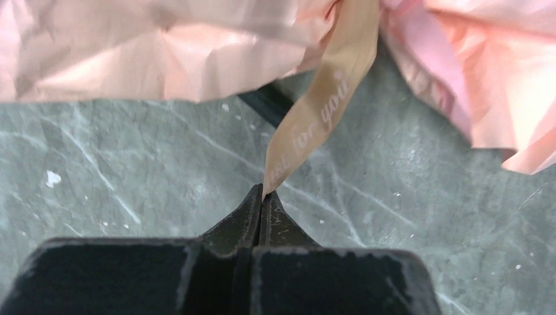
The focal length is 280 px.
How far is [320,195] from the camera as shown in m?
0.18

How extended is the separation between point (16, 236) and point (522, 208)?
34.8 cm

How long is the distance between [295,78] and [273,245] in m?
0.12

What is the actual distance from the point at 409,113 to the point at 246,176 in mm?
106

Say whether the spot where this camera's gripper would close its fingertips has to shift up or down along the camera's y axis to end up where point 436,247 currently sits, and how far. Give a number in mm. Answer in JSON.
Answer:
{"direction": "down", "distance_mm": 39}

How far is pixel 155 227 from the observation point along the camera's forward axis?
7.76 inches

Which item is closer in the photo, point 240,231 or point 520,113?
point 240,231

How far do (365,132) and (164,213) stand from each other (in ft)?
0.47

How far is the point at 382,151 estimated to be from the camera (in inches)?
6.79

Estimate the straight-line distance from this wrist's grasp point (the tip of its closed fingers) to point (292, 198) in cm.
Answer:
3.9

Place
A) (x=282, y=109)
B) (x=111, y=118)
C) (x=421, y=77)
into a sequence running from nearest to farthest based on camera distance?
(x=421, y=77), (x=282, y=109), (x=111, y=118)

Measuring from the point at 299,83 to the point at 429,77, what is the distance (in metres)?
0.07

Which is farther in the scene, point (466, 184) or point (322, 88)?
point (466, 184)

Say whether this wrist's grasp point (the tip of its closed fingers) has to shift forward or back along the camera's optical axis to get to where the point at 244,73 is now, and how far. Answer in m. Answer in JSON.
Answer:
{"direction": "back", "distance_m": 0.021}

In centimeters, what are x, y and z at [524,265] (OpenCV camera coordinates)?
(15.5, 6.7, 17.6)

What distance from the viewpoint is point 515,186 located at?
0.550 feet

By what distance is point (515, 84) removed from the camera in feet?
0.42

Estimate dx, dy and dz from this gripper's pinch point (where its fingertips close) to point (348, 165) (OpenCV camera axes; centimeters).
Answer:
(5.0, -1.4, 2.7)

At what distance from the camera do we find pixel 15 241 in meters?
0.21

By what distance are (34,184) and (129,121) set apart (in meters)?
0.09

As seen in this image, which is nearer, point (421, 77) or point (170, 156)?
point (421, 77)

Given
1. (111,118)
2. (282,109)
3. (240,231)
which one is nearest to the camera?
(240,231)

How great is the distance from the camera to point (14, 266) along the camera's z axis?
0.706 feet

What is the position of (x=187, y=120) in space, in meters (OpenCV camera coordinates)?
(-0.058, -0.025, 0.181)

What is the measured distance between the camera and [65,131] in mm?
191

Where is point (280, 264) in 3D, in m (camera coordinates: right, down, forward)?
(0.000, 0.012, 0.032)

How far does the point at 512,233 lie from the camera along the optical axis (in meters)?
0.17
